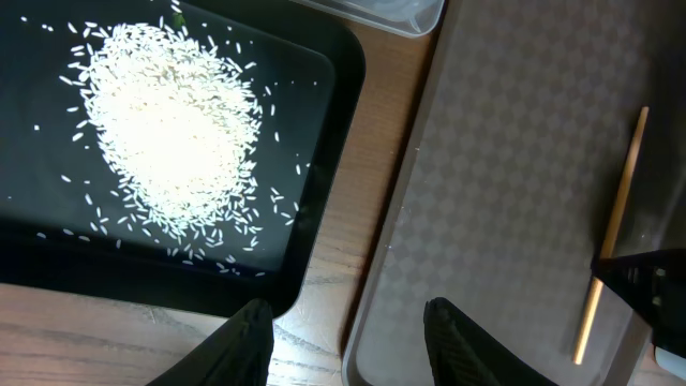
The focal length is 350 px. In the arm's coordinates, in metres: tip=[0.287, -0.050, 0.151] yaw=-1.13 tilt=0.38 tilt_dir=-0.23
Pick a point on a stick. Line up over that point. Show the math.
Stick: at (625, 182)
Going straight down, the gripper lands at: (289, 206)
Offset right in the image ≈ 0.297 m
Offset up in the image ≈ 0.011 m
Image right, in the arm's axes = (cos(yaw), sin(yaw)) = (cos(-1.13), sin(-1.13)) = (0.427, -0.904)
Image up, in the arm's axes = (-sin(yaw), cos(yaw)) = (0.904, 0.427)
Move = offset right × image right + offset up × image up = 0.297 × (0.427, -0.904) + 0.011 × (0.904, 0.427) = (0.137, -0.264) m
Goal = tip + move = (0.287, -0.050) + (0.137, -0.264) = (0.424, -0.314) m
Distance to move = √(0.137² + (-0.264)²) = 0.297 m
Lined up before the move (within 0.02 m)? 0.297 ≥ 0.02, so no
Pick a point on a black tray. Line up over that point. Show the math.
Black tray: at (303, 48)
Going straight down, the gripper lands at: (289, 206)
Offset right in the image ≈ 0.010 m
Offset up in the image ≈ 0.106 m
Image right, in the arm's axes = (cos(yaw), sin(yaw)) = (cos(-1.13), sin(-1.13)) = (0.427, -0.904)
Image up, in the arm's axes = (-sin(yaw), cos(yaw)) = (0.904, 0.427)
Move = offset right × image right + offset up × image up = 0.010 × (0.427, -0.904) + 0.106 × (0.904, 0.427) = (0.100, 0.036) m
Goal = tip + move = (0.287, -0.050) + (0.100, 0.036) = (0.387, -0.014) m
Distance to move = √(0.100² + 0.036²) = 0.106 m
Lined up before the move (within 0.02 m)? 0.106 ≥ 0.02, so no
